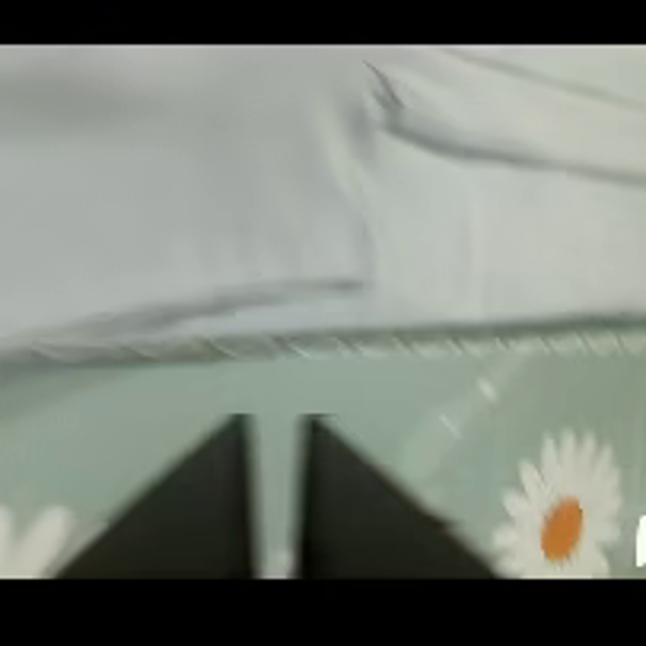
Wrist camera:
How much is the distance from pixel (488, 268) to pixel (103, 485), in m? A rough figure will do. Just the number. 0.22
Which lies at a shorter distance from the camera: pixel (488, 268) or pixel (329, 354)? pixel (329, 354)
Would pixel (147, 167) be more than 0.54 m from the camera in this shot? nope
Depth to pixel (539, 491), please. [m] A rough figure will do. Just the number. 0.42
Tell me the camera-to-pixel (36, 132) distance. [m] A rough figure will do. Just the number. 0.25
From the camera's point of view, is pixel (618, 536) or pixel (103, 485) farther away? pixel (618, 536)
